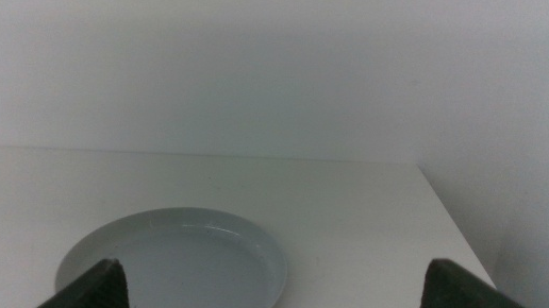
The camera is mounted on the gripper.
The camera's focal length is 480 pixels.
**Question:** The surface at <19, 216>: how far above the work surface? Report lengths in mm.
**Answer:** About 0 millimetres

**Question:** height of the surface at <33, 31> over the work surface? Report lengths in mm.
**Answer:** About 157 millimetres

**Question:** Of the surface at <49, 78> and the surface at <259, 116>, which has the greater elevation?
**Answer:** The surface at <49, 78>

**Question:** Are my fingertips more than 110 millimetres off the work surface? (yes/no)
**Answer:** Yes

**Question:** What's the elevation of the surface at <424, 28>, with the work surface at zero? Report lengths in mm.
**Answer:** About 184 millimetres

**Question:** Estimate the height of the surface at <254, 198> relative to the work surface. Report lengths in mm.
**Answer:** About 0 millimetres

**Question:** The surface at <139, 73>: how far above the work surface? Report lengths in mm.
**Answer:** About 111 millimetres

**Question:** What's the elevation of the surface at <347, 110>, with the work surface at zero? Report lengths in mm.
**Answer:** About 76 millimetres

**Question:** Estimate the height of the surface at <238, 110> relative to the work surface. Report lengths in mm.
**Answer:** About 69 millimetres

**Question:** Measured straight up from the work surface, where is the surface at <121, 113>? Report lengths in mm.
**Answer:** About 56 millimetres

